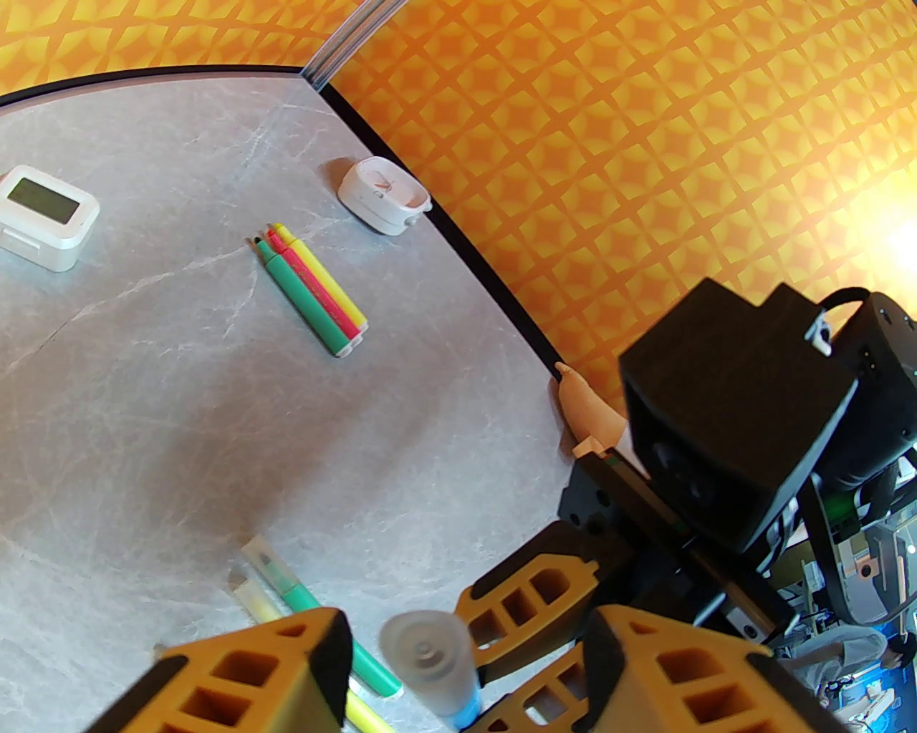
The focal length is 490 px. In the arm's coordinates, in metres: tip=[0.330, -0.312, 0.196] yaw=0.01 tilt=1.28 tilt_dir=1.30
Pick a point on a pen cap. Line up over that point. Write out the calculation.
Pen cap: at (428, 645)
Going straight down, the gripper lands at: (194, 644)
Error right in the image ≈ -0.001 m
Error up in the image ≈ -0.008 m
Image right, in the arm's axes = (cos(yaw), sin(yaw)) = (cos(0.01), sin(0.01)) = (1.000, 0.010)
Image up, in the arm's axes = (-sin(yaw), cos(yaw)) = (-0.010, 1.000)
Move = error right * image right + error up * image up = -0.001 * (1.000, 0.010) + (-0.008) * (-0.010, 1.000) = (-0.001, -0.008) m
Goal = tip + move = (0.330, -0.312) + (-0.001, -0.008) = (0.329, -0.320) m
Length of the move = sqrt((-0.001)^2 + (-0.008)^2) = 0.008 m
Already lined up (within 0.02 m)? 0.008 < 0.02, so yes
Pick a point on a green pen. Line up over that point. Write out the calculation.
Green pen: at (294, 288)
Going straight down, the gripper lands at: (194, 644)
Error right in the image ≈ 0.006 m
Error up in the image ≈ 0.262 m
Image right, in the arm's axes = (cos(yaw), sin(yaw)) = (cos(0.01), sin(0.01)) = (1.000, 0.010)
Image up, in the arm's axes = (-sin(yaw), cos(yaw)) = (-0.010, 1.000)
Move = error right * image right + error up * image up = 0.006 * (1.000, 0.010) + 0.262 * (-0.010, 1.000) = (0.003, 0.262) m
Goal = tip + move = (0.330, -0.312) + (0.003, 0.262) = (0.333, -0.050) m
Length of the move = sqrt(0.003^2 + 0.262^2) = 0.262 m
Already lined up (within 0.02 m)? 0.262 >= 0.02, so no
